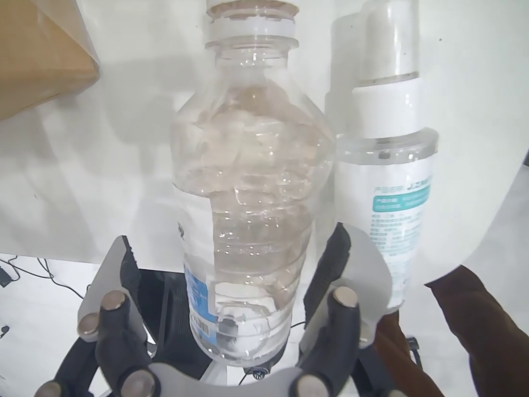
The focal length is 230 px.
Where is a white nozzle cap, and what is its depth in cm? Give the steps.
Position in the image: (391, 36)
Edge pixels: (363, 38), (419, 38)
Size in pixels = 419 - 363 = 56 px
Physical size ≈ 1.9 cm
Distance from the camera = focal length · physical size / size in pixels = 230 · 1.9 / 56 = 7.8 cm
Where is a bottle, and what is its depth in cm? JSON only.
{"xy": [244, 230], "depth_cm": 8.8}
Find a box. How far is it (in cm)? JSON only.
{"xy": [6, 50], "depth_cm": 7.4}
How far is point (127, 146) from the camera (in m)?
0.144
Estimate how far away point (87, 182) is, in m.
0.165
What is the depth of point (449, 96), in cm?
9.4
